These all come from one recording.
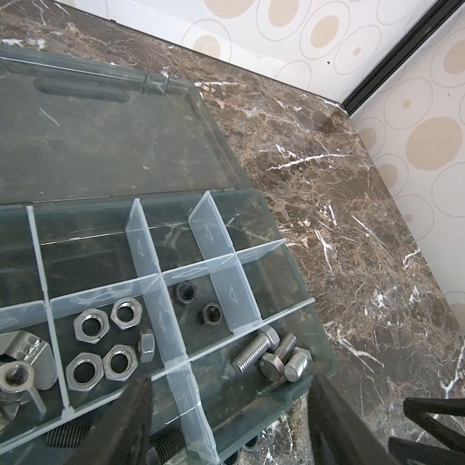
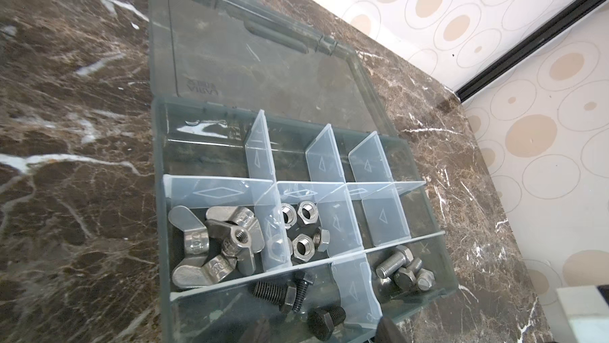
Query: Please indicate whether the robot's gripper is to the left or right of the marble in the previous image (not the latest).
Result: Left.
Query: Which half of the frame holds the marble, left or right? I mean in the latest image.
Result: Left.
